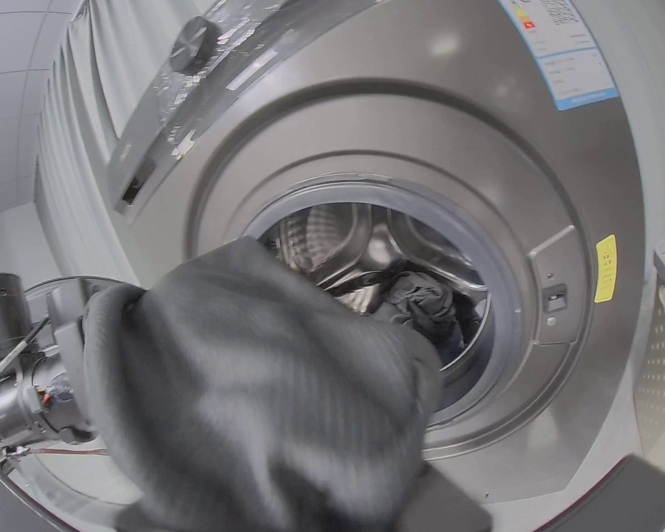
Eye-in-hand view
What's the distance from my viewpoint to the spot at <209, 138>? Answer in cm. 19.8 centimetres.
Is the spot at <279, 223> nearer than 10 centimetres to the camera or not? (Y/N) N.
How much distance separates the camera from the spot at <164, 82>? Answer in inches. 7.5 inches.
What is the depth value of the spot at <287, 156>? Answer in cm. 19.3 centimetres.
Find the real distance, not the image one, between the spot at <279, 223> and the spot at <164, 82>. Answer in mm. 225 millimetres.
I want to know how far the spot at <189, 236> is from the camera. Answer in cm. 26.8 centimetres.
